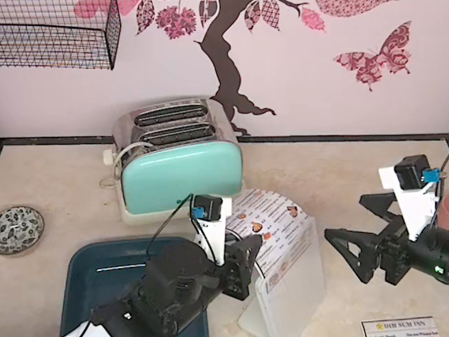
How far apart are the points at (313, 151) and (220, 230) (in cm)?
62.9
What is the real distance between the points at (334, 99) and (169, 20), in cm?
43.9
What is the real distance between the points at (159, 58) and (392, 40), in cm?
51.5
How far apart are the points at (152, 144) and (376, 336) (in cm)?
55.6
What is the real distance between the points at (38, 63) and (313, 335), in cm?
70.3
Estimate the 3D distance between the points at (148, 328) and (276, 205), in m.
0.314
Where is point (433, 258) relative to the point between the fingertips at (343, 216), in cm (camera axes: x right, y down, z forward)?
7.5, 4.2, -10.1
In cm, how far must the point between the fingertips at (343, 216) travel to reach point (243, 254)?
14.4
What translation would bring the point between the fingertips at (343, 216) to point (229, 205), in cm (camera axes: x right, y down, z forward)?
-15.1, -1.4, 1.0
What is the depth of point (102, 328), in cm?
56.5
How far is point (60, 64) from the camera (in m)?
0.897
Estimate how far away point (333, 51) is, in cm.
111.4
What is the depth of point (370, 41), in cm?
109.5
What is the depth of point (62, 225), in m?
1.079
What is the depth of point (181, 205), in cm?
54.4
